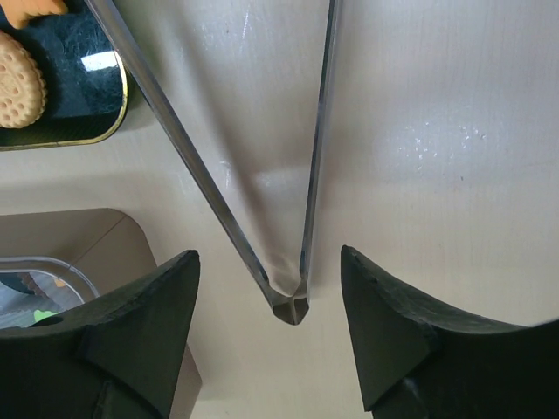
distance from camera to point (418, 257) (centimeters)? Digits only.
19.8
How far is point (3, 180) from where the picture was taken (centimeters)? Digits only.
21.1
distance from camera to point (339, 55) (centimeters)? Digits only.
15.3
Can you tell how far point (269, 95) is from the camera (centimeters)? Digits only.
16.4
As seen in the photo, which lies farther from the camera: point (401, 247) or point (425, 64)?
point (401, 247)
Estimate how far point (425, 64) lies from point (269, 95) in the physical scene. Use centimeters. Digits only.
7.2
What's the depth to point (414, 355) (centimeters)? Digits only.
6.8
